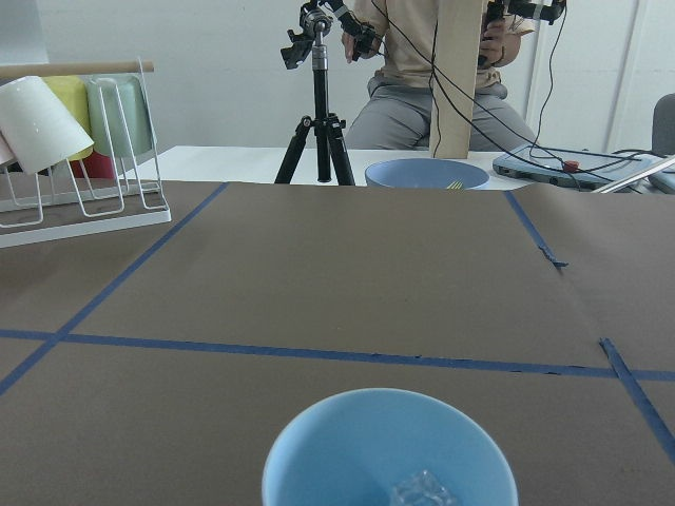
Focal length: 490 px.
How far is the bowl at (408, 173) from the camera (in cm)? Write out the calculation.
Real size ~ 19.6 cm
Opposite edges: (365, 171), (487, 174)
Size in pixels = sqrt((487 - 365)**2 + (174 - 171)**2) = 122 px
Distance = focal length * real size / size in pixels = 490 * 19.6 / 122 = 78.7 cm
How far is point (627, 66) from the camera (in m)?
2.297
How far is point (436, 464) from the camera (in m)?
0.187
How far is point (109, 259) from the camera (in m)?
0.488
